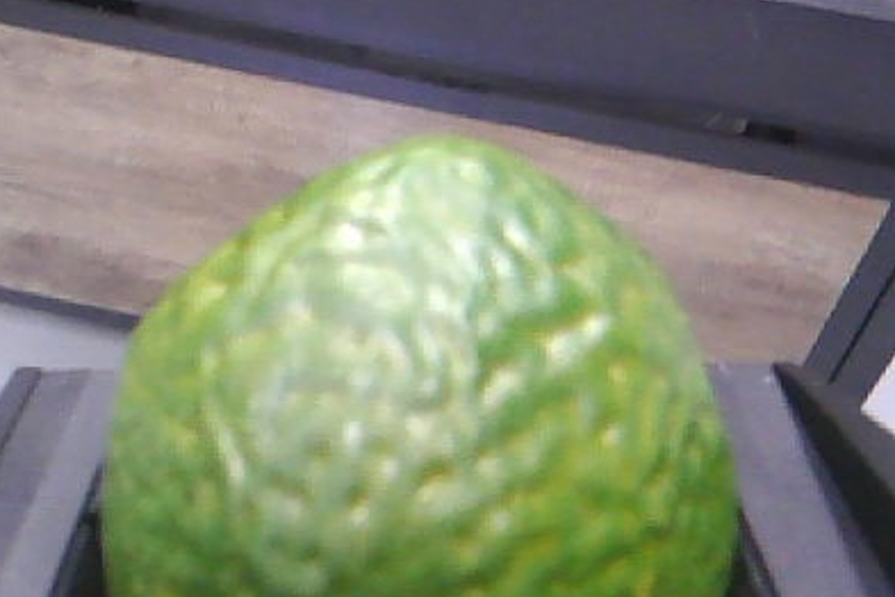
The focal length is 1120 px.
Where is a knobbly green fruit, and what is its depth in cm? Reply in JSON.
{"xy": [417, 493], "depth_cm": 8.1}
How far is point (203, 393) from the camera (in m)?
0.090
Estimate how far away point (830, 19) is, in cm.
77.3
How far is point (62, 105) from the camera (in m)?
1.099
